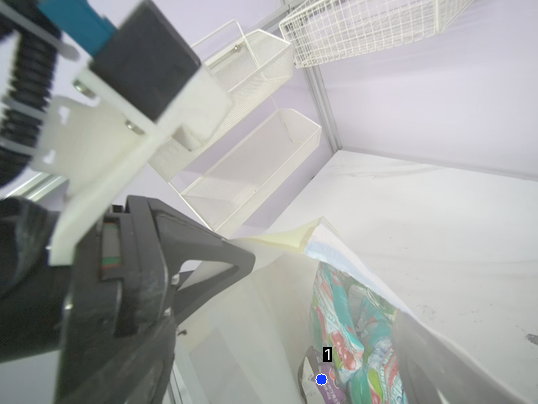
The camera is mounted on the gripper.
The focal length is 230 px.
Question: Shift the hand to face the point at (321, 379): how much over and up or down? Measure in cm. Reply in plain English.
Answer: The horizontal and vertical correction to target the point at (321, 379) is 4.5 centimeters to the right and 18.0 centimeters down.

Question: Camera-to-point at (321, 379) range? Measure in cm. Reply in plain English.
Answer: The camera is separated from the point at (321, 379) by 23.7 centimeters.

